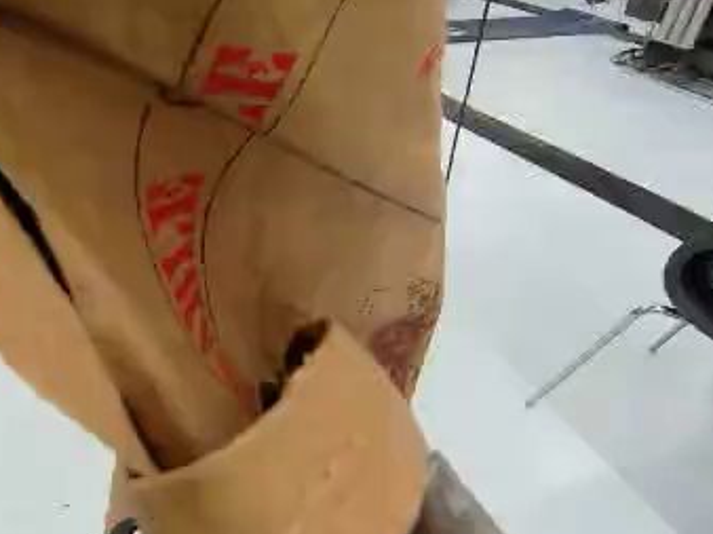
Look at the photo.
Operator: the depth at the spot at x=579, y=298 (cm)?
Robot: 184.5 cm.
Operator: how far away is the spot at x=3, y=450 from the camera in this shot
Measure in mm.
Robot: 993 mm.
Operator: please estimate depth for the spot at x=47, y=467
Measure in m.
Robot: 0.981 m.
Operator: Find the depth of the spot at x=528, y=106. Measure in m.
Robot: 3.573 m.
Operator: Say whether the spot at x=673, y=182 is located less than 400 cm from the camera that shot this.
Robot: Yes.
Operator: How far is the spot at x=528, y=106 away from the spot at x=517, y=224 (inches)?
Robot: 64.9 in.
